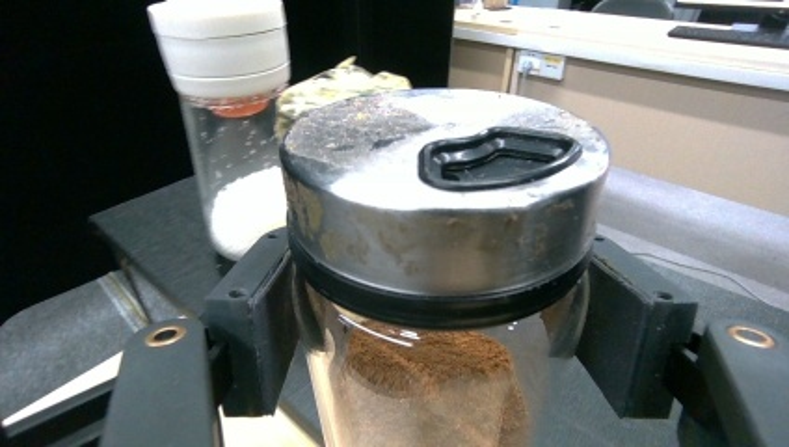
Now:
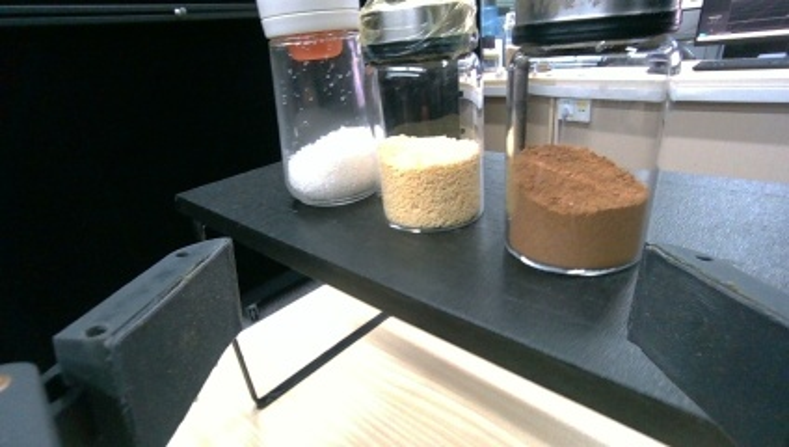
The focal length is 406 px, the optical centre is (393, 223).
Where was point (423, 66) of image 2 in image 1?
hidden
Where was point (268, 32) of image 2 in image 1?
[180, 89]
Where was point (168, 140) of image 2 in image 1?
[101, 69]
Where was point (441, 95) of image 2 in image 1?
hidden
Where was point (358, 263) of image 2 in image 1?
hidden
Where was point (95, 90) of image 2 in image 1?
out of view
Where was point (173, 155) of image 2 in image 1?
[109, 86]
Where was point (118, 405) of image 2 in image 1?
on the gripper
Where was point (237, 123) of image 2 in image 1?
hidden
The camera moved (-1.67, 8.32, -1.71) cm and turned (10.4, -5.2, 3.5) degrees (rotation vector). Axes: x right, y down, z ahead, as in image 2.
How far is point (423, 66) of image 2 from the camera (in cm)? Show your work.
Match in image 1: hidden, so can't triangulate
Depth ~ 17.9 cm
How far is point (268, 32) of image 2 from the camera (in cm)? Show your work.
Match in image 1: (180, 89)
Lens distortion: small
Without the rotation = (180, 89) rotated by (-10.4, 5.2, -3.5) degrees = (227, 182)
Shift in y = 182 - 32 = 150 px
Pixels from centre = 182 - 223 = -41 px
Depth = (focal length * move down - pixels from centre * move ahead) / shift = (406 * 8.32 - (-41) * (-1.71)) / 150 = (3377.92 - 70.11) / 150 = 3307.81 / 150 = 22.1 cm
